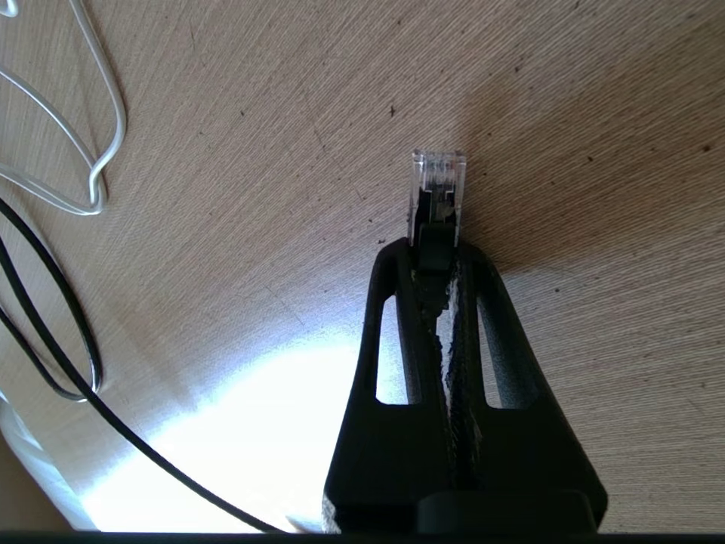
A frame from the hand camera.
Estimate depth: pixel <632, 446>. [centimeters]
Depth: 12.4 cm.
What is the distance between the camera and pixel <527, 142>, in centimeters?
I'd estimate 10.6 cm.
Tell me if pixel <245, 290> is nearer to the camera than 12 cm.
no
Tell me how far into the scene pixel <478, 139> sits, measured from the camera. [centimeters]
The depth is 11.3 cm.
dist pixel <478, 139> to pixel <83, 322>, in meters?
My estimate is 0.324 m.
